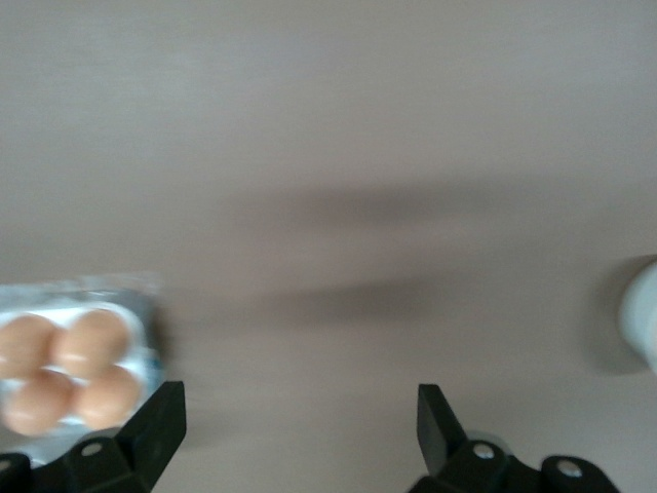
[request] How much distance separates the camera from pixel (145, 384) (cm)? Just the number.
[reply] 30
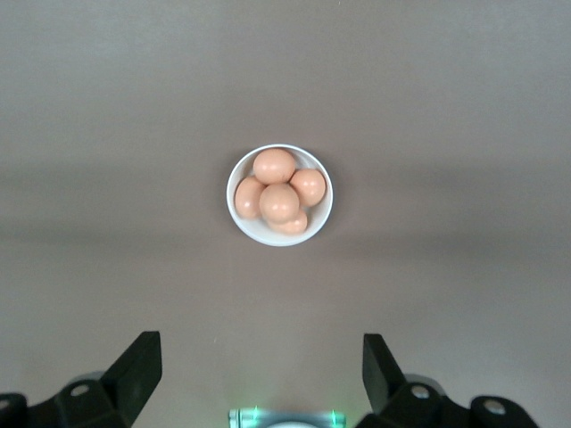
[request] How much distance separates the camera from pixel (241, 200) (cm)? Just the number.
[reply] 39
